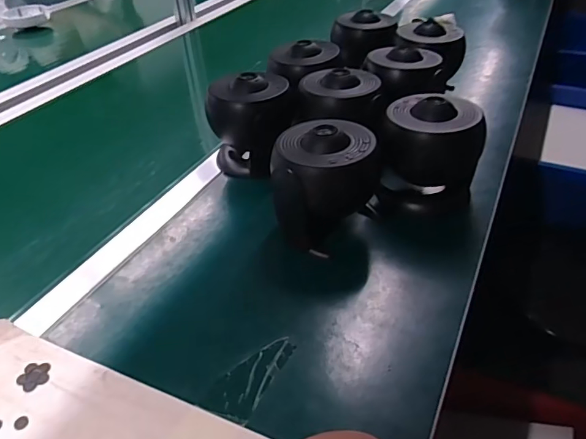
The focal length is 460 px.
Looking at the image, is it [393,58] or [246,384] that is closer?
[246,384]

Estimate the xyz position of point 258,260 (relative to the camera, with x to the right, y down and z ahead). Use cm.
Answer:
(-3.9, 4.6, 52.4)

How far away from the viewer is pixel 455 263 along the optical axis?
19.65 inches

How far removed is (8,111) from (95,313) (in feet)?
1.94

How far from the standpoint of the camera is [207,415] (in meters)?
0.36

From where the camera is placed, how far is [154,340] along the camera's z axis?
0.43 meters

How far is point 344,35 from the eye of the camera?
802 mm

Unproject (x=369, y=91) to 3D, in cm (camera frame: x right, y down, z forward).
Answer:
(9.7, -16.3, 58.3)

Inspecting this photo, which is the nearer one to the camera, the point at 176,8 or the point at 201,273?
the point at 201,273

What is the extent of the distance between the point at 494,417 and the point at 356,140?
65.1cm

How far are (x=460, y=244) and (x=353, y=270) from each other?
0.12m

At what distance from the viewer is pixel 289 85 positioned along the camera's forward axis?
601mm

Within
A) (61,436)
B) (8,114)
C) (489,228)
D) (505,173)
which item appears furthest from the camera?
(8,114)

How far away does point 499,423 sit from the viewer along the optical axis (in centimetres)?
84.1

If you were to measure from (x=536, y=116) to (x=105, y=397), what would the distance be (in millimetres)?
1336

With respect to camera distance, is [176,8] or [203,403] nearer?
[203,403]

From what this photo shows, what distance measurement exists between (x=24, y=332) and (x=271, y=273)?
24.8 centimetres

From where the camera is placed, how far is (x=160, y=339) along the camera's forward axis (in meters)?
0.43

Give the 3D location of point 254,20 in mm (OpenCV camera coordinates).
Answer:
(-185, -947, 2192)

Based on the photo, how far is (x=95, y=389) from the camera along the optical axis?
1.263 ft

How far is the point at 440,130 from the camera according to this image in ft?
1.63

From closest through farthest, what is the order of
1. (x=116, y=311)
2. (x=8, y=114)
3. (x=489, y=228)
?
(x=116, y=311)
(x=489, y=228)
(x=8, y=114)

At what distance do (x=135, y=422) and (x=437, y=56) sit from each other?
58.6 centimetres
